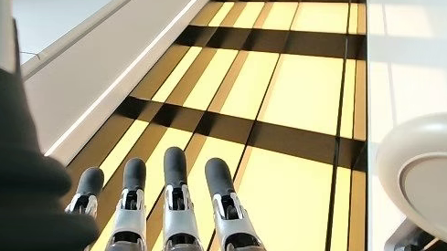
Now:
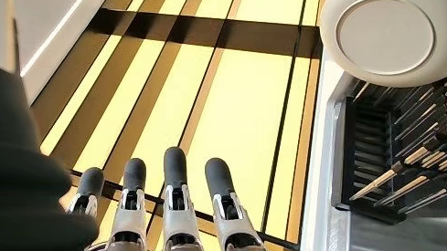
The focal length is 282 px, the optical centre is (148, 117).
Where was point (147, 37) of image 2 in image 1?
[172, 126]
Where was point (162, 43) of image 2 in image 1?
[188, 133]
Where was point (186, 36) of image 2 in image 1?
[211, 130]
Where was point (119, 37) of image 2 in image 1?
[146, 123]
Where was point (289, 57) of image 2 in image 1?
[327, 166]
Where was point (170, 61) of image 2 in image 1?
[196, 152]
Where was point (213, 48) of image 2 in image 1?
[243, 147]
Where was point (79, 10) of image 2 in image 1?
[108, 98]
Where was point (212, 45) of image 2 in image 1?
[241, 142]
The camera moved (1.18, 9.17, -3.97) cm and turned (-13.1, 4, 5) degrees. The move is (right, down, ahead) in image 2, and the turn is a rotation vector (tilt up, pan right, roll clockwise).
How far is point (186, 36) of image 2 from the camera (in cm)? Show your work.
Match in image 1: (211, 130)
Lens distortion: small
Without the rotation = (211, 130) rotated by (13.1, -4, -5) degrees = (190, 60)
Parallax in y = 60 - 36 = 24 px
Pixels from centre = 60 - 117 = -57 px
Depth = (focal length * move down - pixels from centre * move ahead) / parallax = (282 * 9.17 - (-57) * (-3.97)) / 24 = (2585.94 - 226.29) / 24 = 2359.65 / 24 = 98.3 cm
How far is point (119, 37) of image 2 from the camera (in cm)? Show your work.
Match in image 1: (146, 123)
Lens distortion: small
Without the rotation = (146, 123) rotated by (13.1, -4, -5) degrees = (124, 59)
Parallax in y = 59 - 37 = 22 px
Pixels from centre = 59 - 117 = -58 px
Depth = (focal length * move down - pixels from centre * move ahead) / parallax = (282 * 9.17 - (-58) * (-3.97)) / 22 = (2585.94 - 230.26) / 22 = 2355.68 / 22 = 107.1 cm
